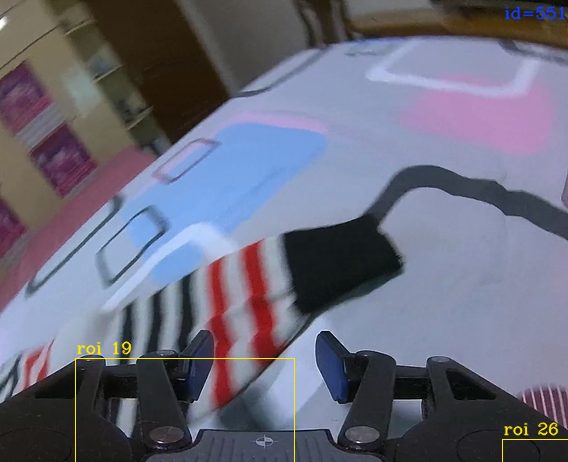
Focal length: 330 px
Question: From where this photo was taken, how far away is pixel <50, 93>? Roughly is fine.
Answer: 183 cm

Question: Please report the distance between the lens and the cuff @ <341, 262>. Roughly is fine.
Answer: 20 cm

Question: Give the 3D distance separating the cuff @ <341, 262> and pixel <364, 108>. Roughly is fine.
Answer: 22 cm

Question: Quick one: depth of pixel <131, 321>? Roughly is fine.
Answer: 24 cm

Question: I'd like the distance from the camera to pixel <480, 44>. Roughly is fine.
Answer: 39 cm

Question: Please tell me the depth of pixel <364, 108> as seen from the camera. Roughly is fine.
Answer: 34 cm

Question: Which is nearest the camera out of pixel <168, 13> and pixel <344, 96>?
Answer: pixel <344, 96>

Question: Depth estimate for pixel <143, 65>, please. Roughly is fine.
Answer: 254 cm

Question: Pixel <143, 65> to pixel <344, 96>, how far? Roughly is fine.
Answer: 285 cm

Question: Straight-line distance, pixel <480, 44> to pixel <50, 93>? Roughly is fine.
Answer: 254 cm

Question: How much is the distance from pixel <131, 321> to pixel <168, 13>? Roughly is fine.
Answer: 323 cm

